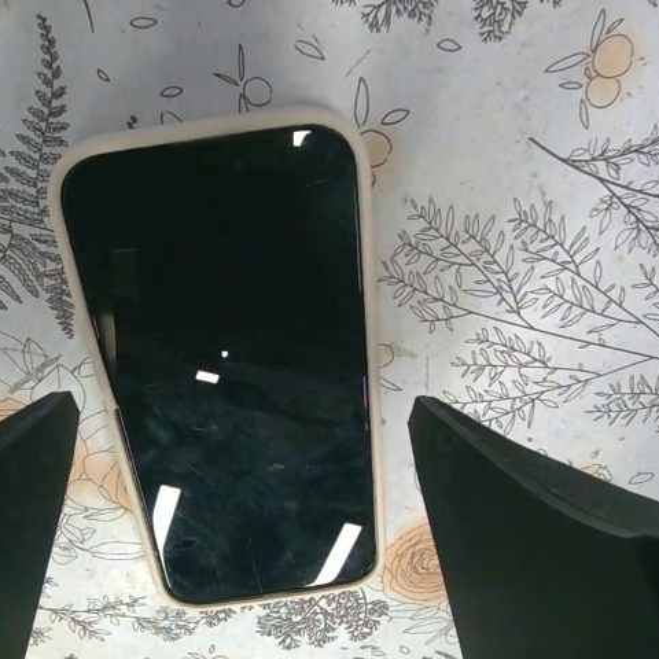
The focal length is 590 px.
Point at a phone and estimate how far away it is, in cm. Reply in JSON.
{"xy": [213, 218], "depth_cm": 14.1}
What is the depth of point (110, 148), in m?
0.132
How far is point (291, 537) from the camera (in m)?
0.184
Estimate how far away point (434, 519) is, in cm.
13.4
